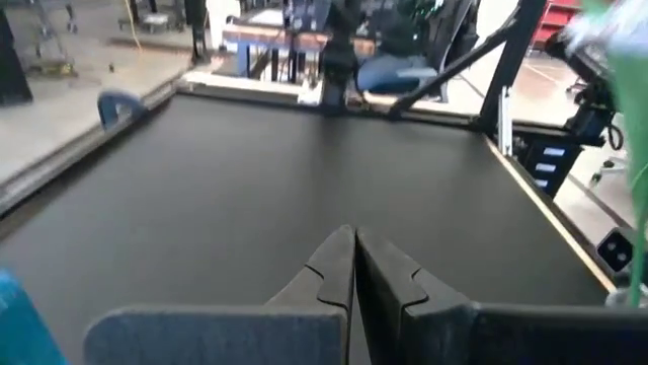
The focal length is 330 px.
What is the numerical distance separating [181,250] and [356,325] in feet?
0.687

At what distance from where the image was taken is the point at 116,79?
10.664 ft

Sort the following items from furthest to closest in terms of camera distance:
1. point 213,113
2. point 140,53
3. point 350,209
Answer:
point 140,53
point 213,113
point 350,209

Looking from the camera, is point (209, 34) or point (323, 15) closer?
point (323, 15)

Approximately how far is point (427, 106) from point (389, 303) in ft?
2.697

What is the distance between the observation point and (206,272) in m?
0.348

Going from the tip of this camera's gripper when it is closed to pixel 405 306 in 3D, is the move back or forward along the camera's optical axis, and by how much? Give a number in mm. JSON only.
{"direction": "back", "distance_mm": 50}

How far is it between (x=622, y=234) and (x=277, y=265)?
0.410m

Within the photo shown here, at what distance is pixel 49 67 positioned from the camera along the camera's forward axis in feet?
10.686

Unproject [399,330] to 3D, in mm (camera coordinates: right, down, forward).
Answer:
(14, 27, 62)

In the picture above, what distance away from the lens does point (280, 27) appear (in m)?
1.733

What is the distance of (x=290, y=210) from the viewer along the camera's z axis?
1.472 feet

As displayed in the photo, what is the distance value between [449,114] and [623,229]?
0.463m

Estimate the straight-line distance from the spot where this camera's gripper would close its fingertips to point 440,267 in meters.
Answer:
0.315

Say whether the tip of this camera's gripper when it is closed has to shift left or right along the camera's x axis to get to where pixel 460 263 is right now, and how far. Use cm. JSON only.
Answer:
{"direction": "right", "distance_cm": 15.2}

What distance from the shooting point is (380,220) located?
1.478ft

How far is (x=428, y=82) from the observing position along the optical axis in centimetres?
73.2

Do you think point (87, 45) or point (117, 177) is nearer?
point (117, 177)

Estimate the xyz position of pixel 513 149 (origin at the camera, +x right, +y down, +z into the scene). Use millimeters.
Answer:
(450, -86, 781)

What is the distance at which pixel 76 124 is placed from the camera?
2411mm

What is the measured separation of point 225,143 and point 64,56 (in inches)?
170.08

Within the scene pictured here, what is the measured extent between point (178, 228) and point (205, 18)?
14.409 feet

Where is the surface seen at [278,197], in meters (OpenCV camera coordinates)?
(-0.068, 0.017, 0.471)

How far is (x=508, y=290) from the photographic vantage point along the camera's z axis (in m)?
0.368

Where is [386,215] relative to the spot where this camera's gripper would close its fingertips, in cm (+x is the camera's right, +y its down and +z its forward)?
(7.4, 2.3, 35.1)

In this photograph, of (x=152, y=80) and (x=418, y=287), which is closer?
(x=418, y=287)

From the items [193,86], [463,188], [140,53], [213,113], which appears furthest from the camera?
[140,53]
